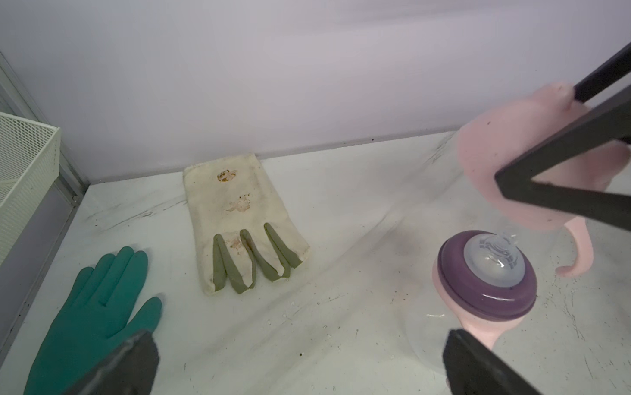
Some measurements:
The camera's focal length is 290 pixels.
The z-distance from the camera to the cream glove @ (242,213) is 0.439m.
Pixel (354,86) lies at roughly 0.513m from the camera.
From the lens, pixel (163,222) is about 0.443m away.
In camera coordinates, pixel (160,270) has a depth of 0.391m.
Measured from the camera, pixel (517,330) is 0.338m away.
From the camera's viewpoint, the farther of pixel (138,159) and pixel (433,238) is pixel (138,159).
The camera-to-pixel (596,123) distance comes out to 0.108m.
